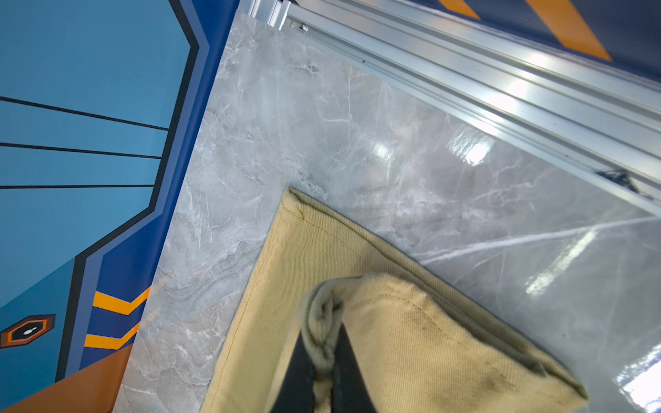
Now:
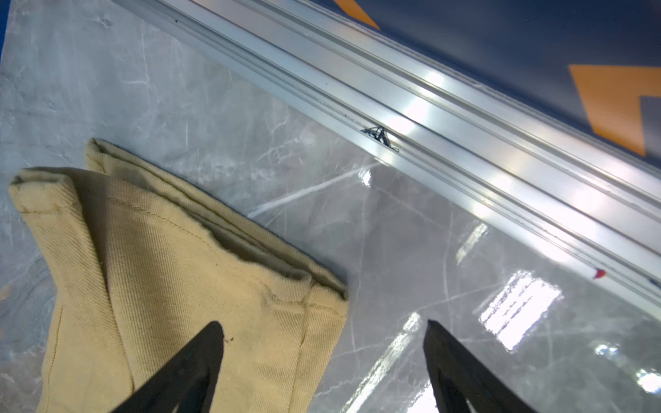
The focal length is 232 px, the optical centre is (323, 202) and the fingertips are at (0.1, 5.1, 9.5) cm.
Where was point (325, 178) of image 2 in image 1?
[566, 226]
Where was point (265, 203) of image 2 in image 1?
[478, 243]
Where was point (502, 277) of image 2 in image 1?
out of view
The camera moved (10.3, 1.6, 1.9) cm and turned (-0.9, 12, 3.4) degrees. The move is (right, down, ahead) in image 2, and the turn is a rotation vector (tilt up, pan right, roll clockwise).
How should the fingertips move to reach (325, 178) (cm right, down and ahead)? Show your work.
Match in image 1: (566, 226)
Lens distortion: small
With the camera's turn undone = (566, 226) rotated by (0.9, -12, -3.4) degrees = (482, 208)
Parallax in x = 482 - 325 = 157 px
Pixels from centre = 482 - 323 = 159 px
Depth = (focal length * move right - pixels from centre * move ahead) / parallax = (232 * 10.3 - 159 * 1.9) / 157 = (2389.6 - 302.1) / 157 = 2087.5 / 157 = 13.3 cm
Right of the camera = (x - centre x) * depth / focal length = (325 - 323) * 13.3 / 232 = 0.1 cm
Down from the camera = (y - centre y) * depth / focal length = (178 - 202) * 13.3 / 232 = -1.4 cm
From the fingertips = (right, down, depth) - fingertips = (0.1, -1.4, 13.3) - (0.1, 5.1, 9.5) = (0.0, -6.5, 3.8) cm
Would the fingertips close on that exact spot? no
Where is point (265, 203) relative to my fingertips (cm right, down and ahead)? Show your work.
Match in image 1: (478, 243)
Lens distortion: small
With the camera's turn undone = (478, 243) rotated by (0.9, -12, -3.4) degrees = (417, 228)
Parallax in x = 417 - 265 = 152 px
Pixels from centre = 417 - 323 = 94 px
Depth = (focal length * move right - pixels from centre * move ahead) / parallax = (232 * 10.3 - 94 * 1.9) / 152 = (2389.6 - 178.6) / 152 = 2211 / 152 = 14.5 cm
Right of the camera = (x - centre x) * depth / focal length = (265 - 323) * 14.5 / 232 = -3.6 cm
Down from the camera = (y - centre y) * depth / focal length = (203 - 202) * 14.5 / 232 = 0.1 cm
From the fingertips = (right, down, depth) - fingertips = (-3.6, 0.1, 14.5) - (0.1, 5.1, 9.5) = (-3.7, -5.0, 5.0) cm
Would the fingertips close on that exact spot? no
